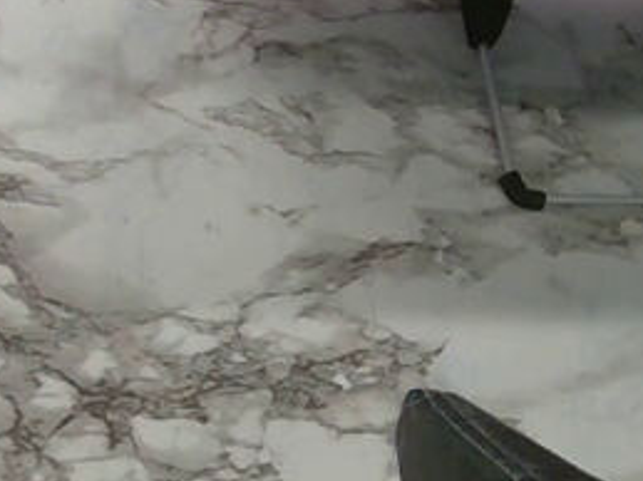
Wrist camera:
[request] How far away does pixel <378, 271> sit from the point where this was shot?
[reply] Approx. 52.8 cm.
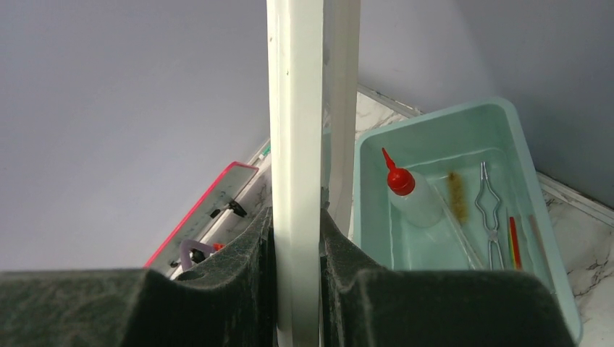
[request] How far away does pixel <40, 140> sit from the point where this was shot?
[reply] Approx. 56.9 cm.
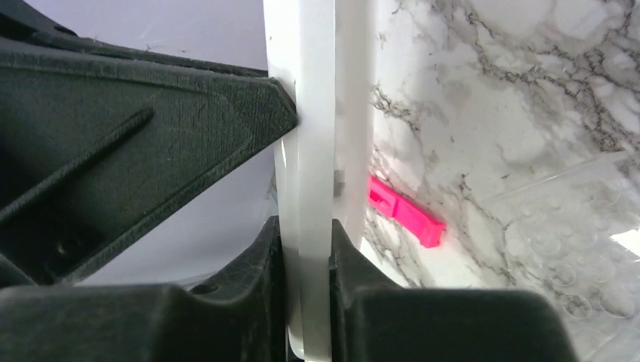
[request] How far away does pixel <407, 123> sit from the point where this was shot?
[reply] Approx. 32.3 cm.
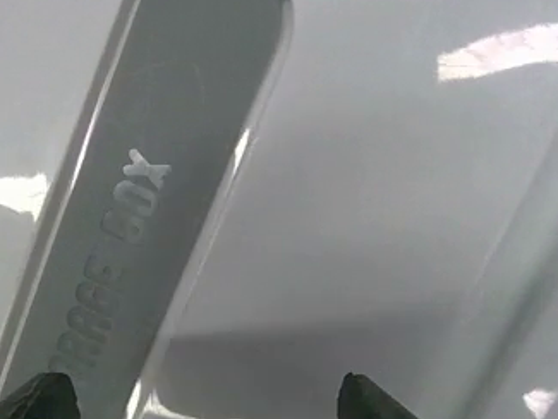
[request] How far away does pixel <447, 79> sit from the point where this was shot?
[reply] Approx. 15.5 cm.
